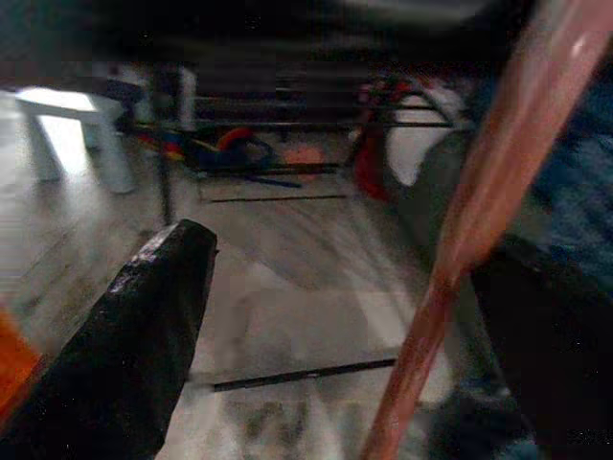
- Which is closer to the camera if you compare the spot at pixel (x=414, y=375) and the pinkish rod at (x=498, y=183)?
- Looks like the pinkish rod at (x=498, y=183).
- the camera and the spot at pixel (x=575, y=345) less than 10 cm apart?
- yes
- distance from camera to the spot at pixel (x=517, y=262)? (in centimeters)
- 7.8 cm.
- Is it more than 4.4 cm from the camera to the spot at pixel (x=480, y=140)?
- yes
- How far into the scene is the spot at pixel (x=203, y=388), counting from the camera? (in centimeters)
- Depth: 81.2 cm.
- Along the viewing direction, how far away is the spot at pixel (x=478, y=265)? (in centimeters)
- That's 9.0 cm.
